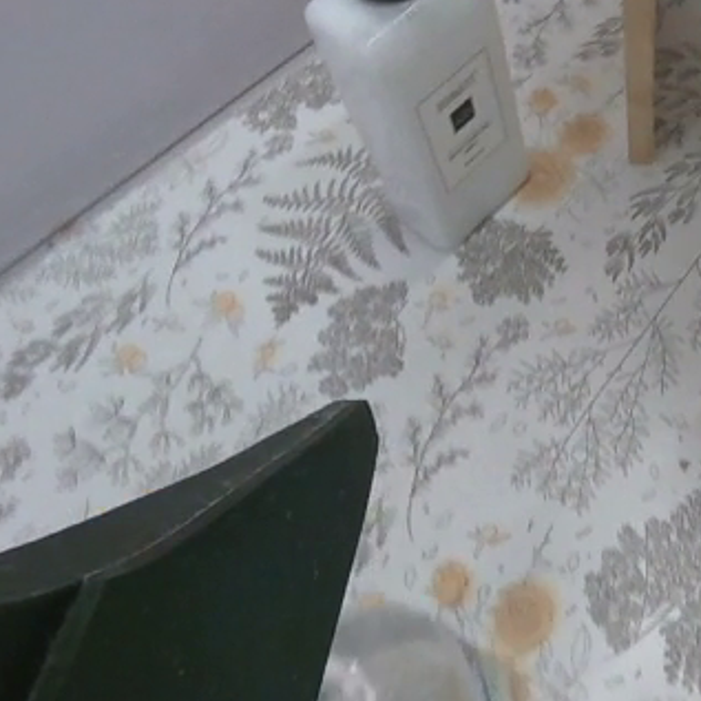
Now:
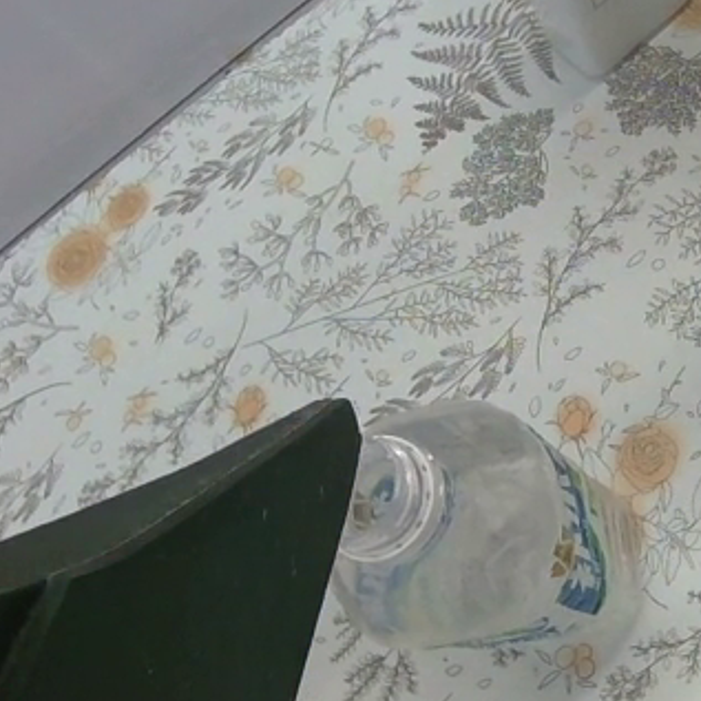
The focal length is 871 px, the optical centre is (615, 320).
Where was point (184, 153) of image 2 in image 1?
[5, 334]
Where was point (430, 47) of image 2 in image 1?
[276, 221]
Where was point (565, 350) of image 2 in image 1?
[436, 518]
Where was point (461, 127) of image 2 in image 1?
[314, 300]
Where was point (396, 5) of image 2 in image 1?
[238, 179]
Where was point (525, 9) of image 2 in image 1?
[371, 184]
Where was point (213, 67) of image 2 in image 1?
[34, 240]
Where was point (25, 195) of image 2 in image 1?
out of view
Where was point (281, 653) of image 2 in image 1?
on the gripper
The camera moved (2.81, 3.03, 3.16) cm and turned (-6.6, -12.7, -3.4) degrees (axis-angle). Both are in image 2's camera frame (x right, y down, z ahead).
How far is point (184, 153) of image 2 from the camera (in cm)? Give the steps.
Match in image 1: (5, 334)
Lens distortion: too large to triangulate
Depth by eye: about 51.3 cm
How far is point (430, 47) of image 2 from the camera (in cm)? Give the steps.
Match in image 1: (276, 221)
Lens distortion: small
With the camera's turn undone = (276, 221) rotated by (6.6, 12.7, 3.4) degrees = (488, 112)
Shift in y = 112 - 47 = 65 px
Pixels from centre = 112 - 320 = -208 px
Depth = (focal length * move down - pixels from centre * move ahead) / shift = (871 * 3.03 - (-208) * 3.16) / 65 = (2639.13 - (-657.28)) / 65 = 3296.41 / 65 = 50.7 cm
